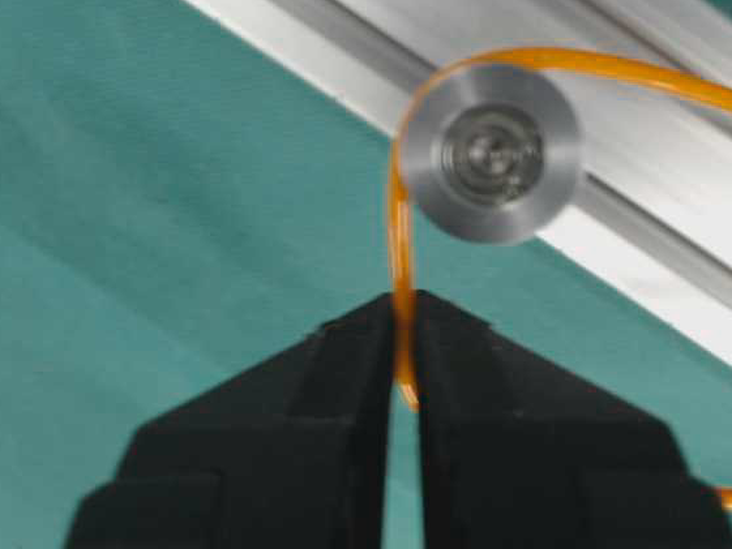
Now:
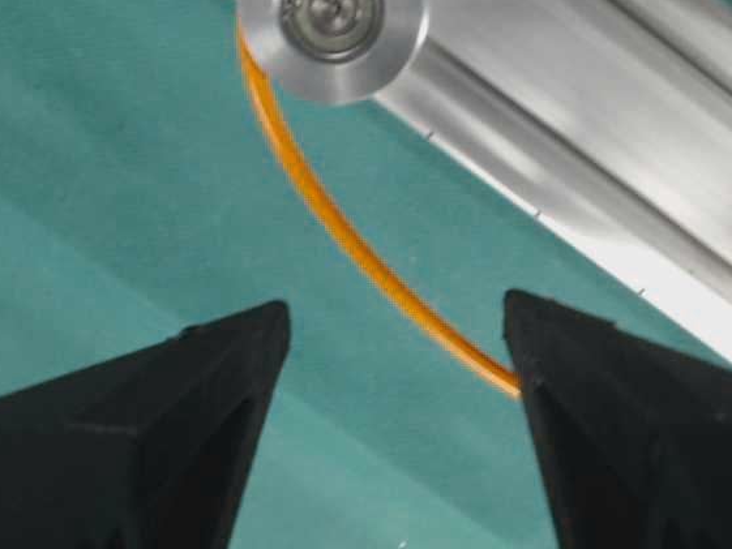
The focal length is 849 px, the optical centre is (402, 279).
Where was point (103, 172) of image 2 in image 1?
[227, 280]
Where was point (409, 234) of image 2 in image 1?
[531, 330]
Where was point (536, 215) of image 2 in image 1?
[674, 321]
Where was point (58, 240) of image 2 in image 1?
[182, 346]
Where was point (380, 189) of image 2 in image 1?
[502, 288]
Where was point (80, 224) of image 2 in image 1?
[204, 330]
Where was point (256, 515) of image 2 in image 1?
out of view
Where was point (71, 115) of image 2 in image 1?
[195, 227]
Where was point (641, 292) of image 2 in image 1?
out of view
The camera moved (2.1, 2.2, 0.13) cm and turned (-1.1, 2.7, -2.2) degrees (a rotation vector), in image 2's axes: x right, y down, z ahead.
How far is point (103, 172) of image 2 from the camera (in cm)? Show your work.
Same point in image 1: (227, 280)
Lens distortion: small
Corrected for the turn = (227, 280) rotated by (1.1, -2.7, 2.2) degrees = (185, 256)
Shift in y = 256 − 172 = 84 px
Pixels from centre = 256 − 279 = -23 px
Depth = (focal length × move down − pixels from centre × move ahead) ÷ shift = (849 × 2.2 − (-23) × 0.13) ÷ 84 = (1867.8 − (-2.99)) ÷ 84 = 1870.79 ÷ 84 = 22.3 cm
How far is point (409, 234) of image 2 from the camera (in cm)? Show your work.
Same point in image 1: (531, 330)
Lens distortion: small
Corrected for the turn = (531, 330) rotated by (1.1, -2.7, 2.2) degrees = (489, 318)
Shift in y = 318 − 234 = 84 px
Pixels from centre = 318 − 279 = 39 px
Depth = (focal length × move down − pixels from centre × move ahead) ÷ shift = (849 × 2.2 − 39 × 0.13) ÷ 84 = (1867.8 − 5.07) ÷ 84 = 1862.73 ÷ 84 = 22.2 cm
